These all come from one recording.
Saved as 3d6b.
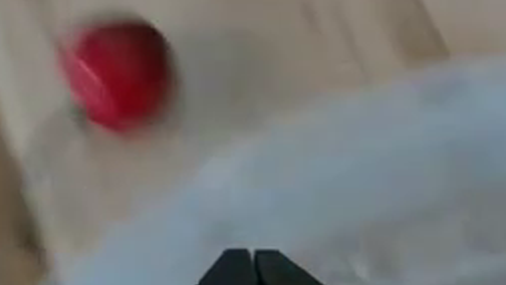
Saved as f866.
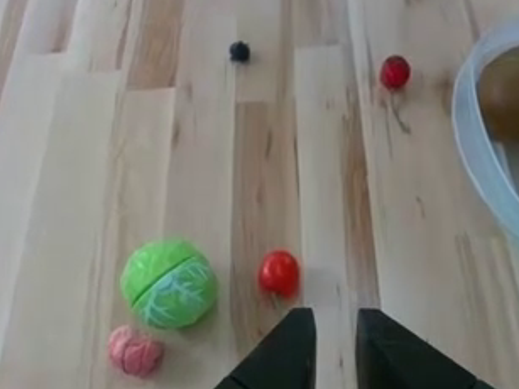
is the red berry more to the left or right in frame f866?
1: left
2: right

2

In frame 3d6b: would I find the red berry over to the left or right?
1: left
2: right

1

